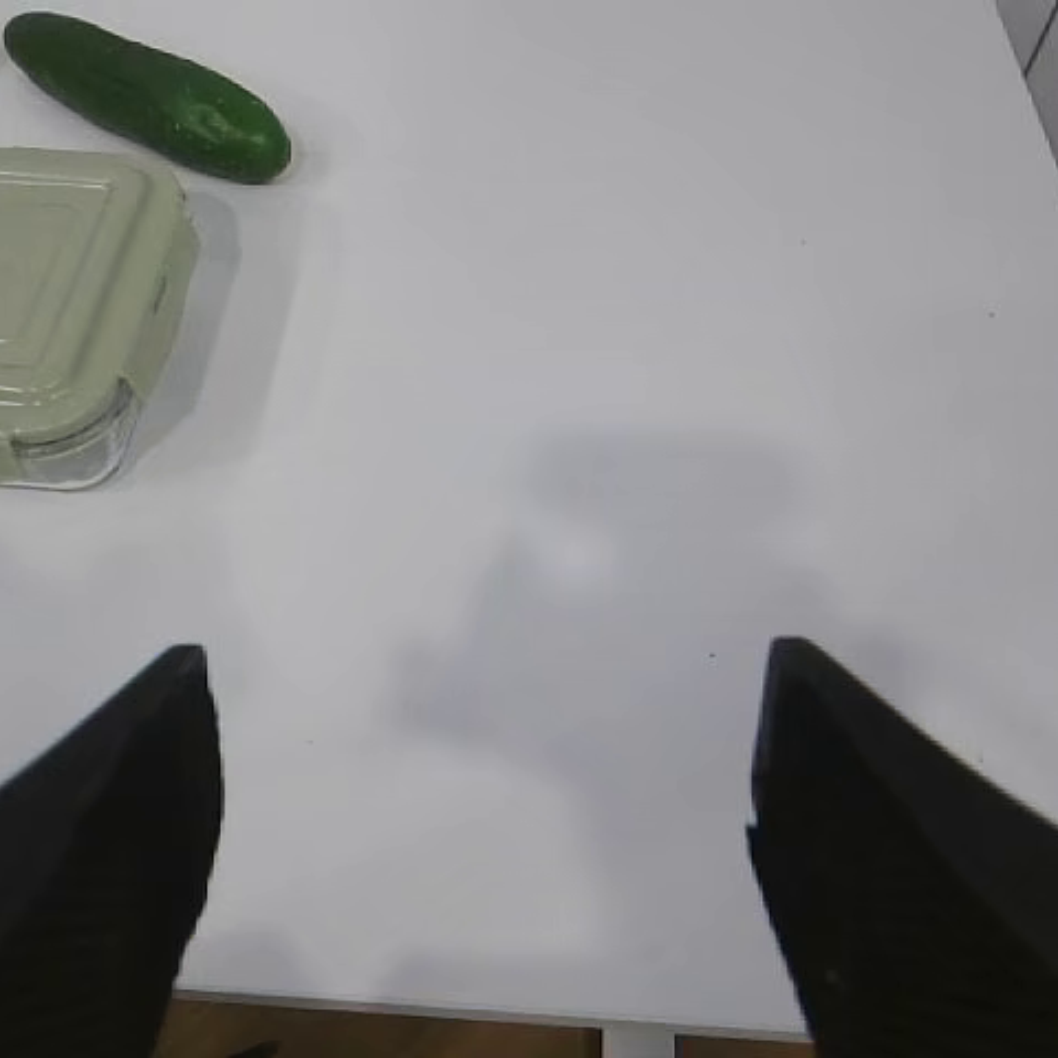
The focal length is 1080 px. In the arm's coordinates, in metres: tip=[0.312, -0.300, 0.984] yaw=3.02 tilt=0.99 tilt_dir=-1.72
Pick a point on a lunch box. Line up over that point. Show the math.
Lunch box: at (1, 309)
Going straight down, the gripper lands at: (446, 1004)
Error right in the image ≈ -0.156 m
Error up in the image ≈ 0.217 m
Image right, in the arm's axes = (cos(yaw), sin(yaw)) = (cos(3.02), sin(3.02)) = (-0.993, 0.121)
Image up, in the arm's axes = (-sin(yaw), cos(yaw)) = (-0.121, -0.993)
Move = error right · image right + error up · image up = -0.156 · (-0.993, 0.121) + 0.217 · (-0.121, -0.993) = (0.129, -0.234) m
Target = tip + move = (0.312, -0.300) + (0.129, -0.234) = (0.441, -0.534) m
Length of the move = √(0.129² + (-0.234)²) = 0.267 m
Already lined up (within 0.02 m)? 0.267 ≥ 0.02, so no
